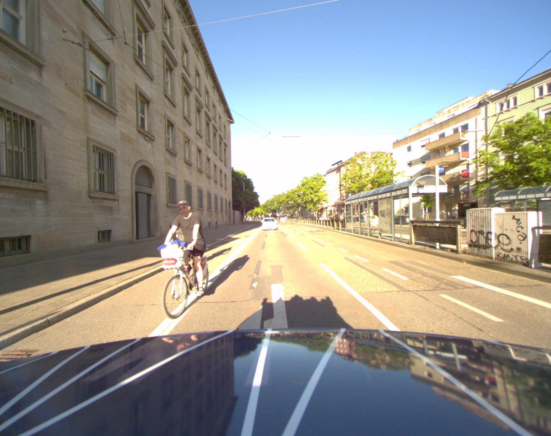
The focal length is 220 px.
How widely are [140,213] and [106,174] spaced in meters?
3.22

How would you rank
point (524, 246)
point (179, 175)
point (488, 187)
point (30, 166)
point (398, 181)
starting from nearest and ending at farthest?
point (524, 246) → point (30, 166) → point (179, 175) → point (488, 187) → point (398, 181)

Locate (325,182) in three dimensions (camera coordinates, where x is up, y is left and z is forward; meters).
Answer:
(10.74, -15.18, 67.14)

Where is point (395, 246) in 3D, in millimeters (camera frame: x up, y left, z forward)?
(-1300, -5501, 10162)

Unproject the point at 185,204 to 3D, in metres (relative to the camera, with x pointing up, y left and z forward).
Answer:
(1.17, 7.87, 18.62)

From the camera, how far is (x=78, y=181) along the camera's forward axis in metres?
8.25

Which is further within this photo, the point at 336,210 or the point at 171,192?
the point at 336,210

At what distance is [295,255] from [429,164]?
36293 millimetres

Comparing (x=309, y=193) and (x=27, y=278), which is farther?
(x=309, y=193)

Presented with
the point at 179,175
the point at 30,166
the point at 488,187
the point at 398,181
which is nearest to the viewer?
the point at 30,166

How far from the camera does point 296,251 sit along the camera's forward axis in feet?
34.0

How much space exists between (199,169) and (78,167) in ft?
46.9

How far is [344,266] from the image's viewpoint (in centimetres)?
706

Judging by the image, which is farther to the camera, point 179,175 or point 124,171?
point 179,175

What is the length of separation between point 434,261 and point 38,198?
13.1 meters

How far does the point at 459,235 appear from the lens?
706 cm

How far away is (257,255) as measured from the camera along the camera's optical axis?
9.45 metres

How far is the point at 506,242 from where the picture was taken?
19.2ft

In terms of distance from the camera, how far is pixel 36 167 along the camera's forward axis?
22.1 feet

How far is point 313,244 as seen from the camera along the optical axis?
12.7 metres

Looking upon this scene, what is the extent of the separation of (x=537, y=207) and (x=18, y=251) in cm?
2637

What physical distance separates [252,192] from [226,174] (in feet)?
80.5

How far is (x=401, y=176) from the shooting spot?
39.9 meters
